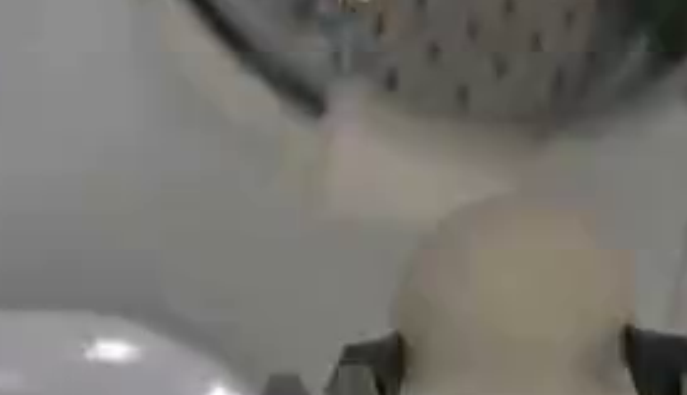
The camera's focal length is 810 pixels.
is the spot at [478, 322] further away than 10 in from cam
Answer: no
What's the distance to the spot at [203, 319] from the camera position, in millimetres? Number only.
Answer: 476
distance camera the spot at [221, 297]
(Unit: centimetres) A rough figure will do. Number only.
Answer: 48
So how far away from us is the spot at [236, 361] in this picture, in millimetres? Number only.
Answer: 477
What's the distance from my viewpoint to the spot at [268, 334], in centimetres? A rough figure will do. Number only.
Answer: 49
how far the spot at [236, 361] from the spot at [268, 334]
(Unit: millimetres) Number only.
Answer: 23
